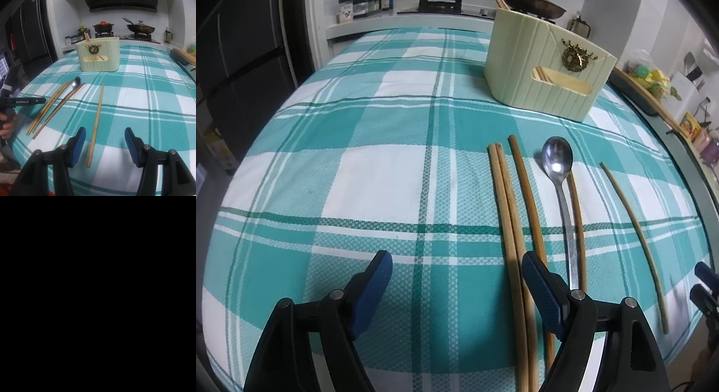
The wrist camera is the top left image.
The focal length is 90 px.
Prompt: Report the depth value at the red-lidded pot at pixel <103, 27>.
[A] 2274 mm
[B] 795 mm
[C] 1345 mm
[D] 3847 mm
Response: [B]

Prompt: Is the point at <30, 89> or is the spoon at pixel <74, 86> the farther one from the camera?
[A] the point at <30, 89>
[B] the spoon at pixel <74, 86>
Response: [A]

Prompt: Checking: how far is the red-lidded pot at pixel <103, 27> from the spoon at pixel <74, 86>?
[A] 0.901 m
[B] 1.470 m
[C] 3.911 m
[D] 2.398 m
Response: [A]

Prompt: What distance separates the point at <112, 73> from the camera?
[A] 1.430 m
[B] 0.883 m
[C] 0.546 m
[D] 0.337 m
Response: [D]

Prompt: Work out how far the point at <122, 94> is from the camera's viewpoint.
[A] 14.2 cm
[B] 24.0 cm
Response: [B]

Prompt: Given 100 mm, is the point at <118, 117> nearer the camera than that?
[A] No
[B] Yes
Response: [A]

